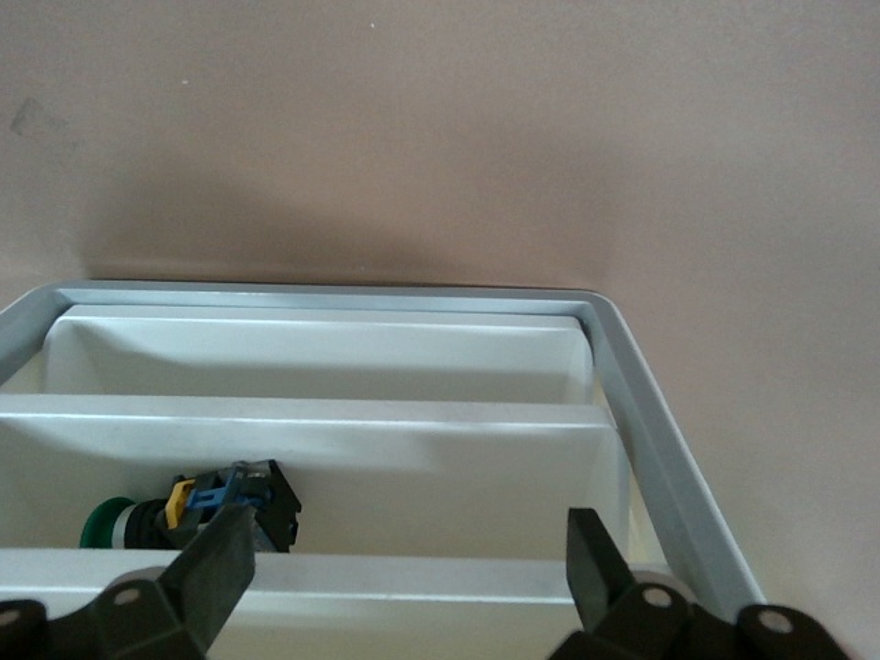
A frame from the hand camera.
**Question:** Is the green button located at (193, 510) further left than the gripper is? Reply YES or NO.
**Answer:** YES

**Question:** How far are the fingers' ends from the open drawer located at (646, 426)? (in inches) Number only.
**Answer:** 3.6

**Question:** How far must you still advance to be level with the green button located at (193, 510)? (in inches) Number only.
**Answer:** 1.6

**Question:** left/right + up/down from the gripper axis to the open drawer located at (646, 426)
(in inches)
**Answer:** 3.3 right, then 1.1 up

